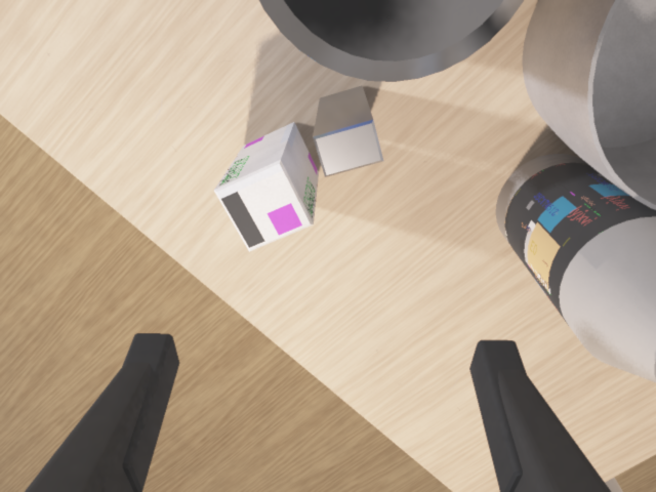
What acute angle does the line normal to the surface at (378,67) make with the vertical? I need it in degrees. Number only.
45

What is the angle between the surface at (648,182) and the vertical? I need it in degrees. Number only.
4

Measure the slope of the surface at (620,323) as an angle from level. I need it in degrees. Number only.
65

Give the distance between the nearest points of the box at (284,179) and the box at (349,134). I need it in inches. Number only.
0.5

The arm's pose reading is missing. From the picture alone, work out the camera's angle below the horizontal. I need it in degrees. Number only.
65

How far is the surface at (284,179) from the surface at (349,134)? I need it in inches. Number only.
1.2

